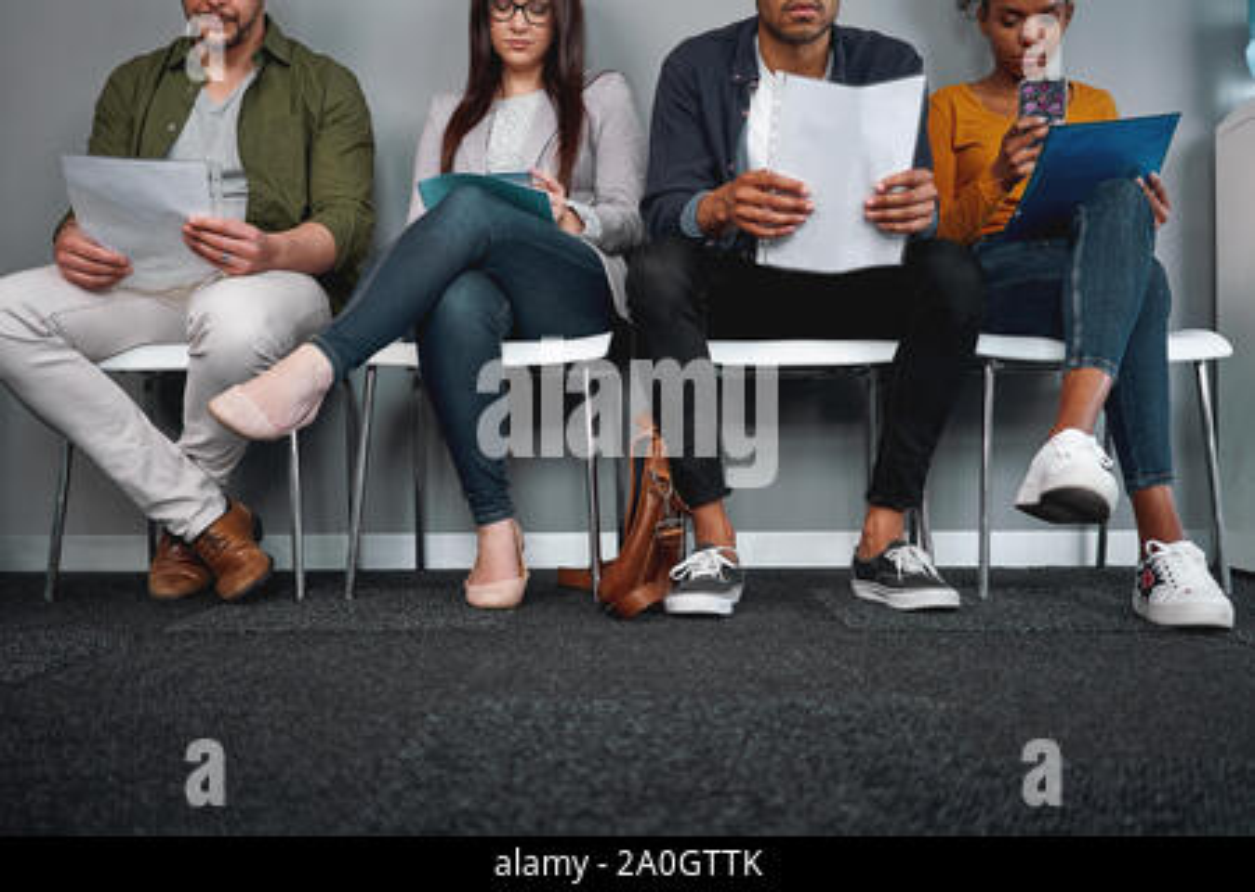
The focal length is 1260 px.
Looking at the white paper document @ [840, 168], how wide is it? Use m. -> 0.22
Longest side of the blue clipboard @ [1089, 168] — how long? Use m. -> 0.34
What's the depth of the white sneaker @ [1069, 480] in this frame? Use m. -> 1.79
